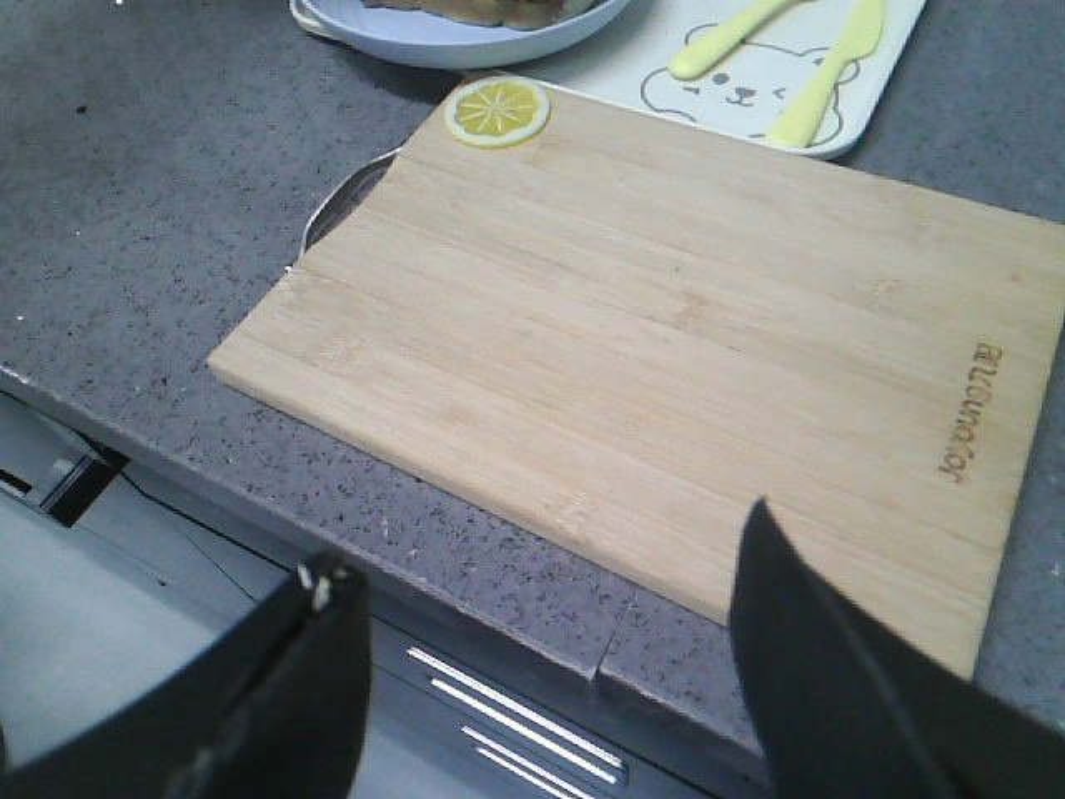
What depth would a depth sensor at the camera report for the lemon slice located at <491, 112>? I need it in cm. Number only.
45.3
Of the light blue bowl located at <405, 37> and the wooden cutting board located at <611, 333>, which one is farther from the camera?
light blue bowl
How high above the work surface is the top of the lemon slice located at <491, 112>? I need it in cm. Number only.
2.1
